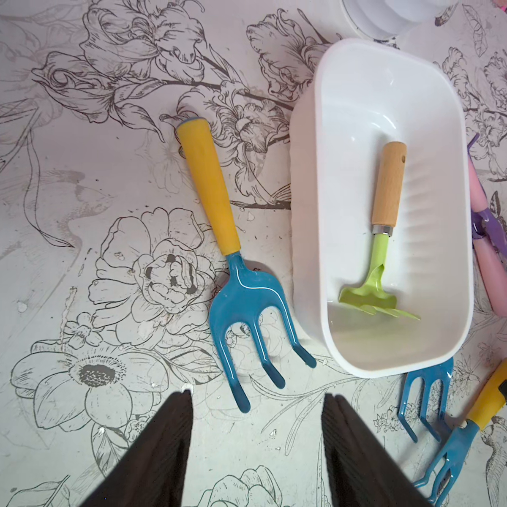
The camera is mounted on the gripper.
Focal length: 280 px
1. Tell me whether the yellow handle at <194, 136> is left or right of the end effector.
left
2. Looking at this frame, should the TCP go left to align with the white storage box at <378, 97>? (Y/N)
N
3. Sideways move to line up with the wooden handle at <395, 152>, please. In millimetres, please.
right 136 millimetres
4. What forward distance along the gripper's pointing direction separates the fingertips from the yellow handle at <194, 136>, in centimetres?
16.6 centimetres
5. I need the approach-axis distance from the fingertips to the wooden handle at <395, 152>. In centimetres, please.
23.0 centimetres
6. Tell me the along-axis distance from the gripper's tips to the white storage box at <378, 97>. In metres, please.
0.246 metres
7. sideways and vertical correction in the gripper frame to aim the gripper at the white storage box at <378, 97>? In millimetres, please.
right 116 millimetres; up 86 millimetres
